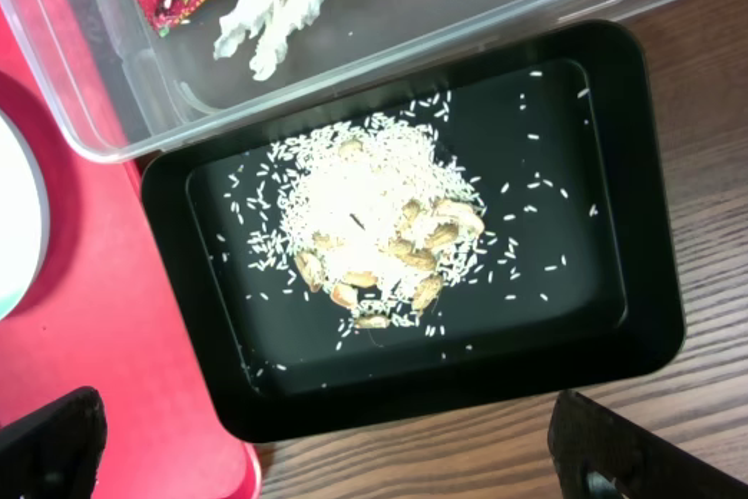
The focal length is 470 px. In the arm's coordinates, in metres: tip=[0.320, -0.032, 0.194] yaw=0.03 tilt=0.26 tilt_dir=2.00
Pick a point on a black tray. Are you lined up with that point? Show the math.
Black tray: at (589, 321)
Going straight down, the gripper lands at: (361, 240)
Gap right in the picture: about 0.140 m
Gap up in the picture: about -0.048 m
Picture right, in the arm's axes = (cos(yaw), sin(yaw)) = (cos(0.03), sin(0.03)) = (1.000, 0.030)
Picture up, in the arm's axes = (-sin(yaw), cos(yaw)) = (-0.030, 1.000)
Move = gap right * picture right + gap up * picture up = 0.140 * (1.000, 0.030) + (-0.048) * (-0.030, 1.000) = (0.141, -0.044) m
New position = tip + move = (0.320, -0.032) + (0.141, -0.044) = (0.461, -0.076) m
Distance to move = sqrt(0.141^2 + (-0.044)^2) = 0.148 m
Lined up (within 0.02 m)? 0.148 >= 0.02, so no
